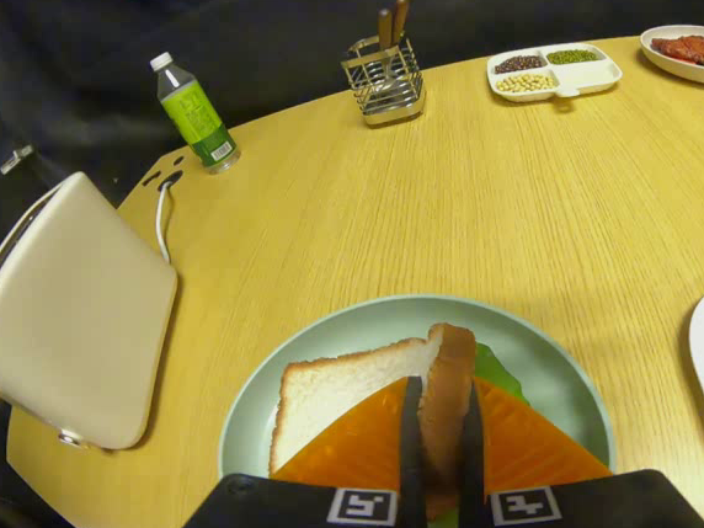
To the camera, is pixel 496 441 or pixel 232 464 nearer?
pixel 496 441

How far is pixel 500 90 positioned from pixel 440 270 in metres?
0.276

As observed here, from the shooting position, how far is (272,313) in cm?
31.0

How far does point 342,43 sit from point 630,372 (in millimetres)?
641

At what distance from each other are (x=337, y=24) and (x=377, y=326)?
562mm

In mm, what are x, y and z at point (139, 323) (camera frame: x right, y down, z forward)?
(-179, 59, 299)

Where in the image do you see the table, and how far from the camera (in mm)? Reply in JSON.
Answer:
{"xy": [534, 185], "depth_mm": 292}

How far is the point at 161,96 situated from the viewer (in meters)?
0.475

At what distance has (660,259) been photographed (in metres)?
0.198

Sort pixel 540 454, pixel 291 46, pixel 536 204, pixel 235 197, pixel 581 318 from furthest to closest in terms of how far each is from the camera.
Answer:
pixel 291 46 → pixel 235 197 → pixel 536 204 → pixel 581 318 → pixel 540 454

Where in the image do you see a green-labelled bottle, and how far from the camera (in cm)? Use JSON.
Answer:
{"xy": [195, 115], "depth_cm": 50.4}

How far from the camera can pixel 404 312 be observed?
227mm

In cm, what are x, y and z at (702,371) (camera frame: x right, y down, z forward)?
(16.8, 7.0, 13.8)

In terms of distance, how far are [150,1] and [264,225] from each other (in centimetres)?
57.7

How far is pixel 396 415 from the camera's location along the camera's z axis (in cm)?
12.3

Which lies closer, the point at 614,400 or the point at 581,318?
the point at 614,400

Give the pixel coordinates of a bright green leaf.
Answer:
(497, 369)

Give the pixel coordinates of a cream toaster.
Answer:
(73, 314)

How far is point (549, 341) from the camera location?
0.582ft

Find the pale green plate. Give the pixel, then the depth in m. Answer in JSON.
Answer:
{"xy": [565, 376], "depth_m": 0.168}

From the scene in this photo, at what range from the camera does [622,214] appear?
234 millimetres

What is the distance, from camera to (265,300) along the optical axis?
32.3 centimetres
